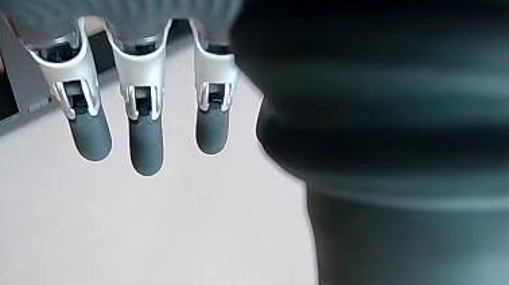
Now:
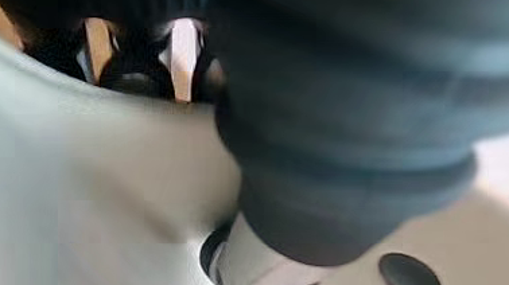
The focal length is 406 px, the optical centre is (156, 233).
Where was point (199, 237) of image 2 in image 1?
out of view
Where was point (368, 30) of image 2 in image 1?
on the gripper
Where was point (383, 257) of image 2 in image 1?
out of view
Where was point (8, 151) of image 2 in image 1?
out of view
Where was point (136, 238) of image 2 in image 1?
out of view
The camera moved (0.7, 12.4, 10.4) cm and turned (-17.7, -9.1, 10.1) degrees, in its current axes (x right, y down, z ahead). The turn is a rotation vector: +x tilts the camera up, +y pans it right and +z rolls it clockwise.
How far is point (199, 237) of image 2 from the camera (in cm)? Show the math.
Match in image 1: out of view, so can't triangulate
Depth ~ 12.5 cm
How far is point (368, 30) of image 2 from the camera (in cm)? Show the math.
Match in image 1: it moves with the camera, so can't triangulate
Depth ~ 5.3 cm
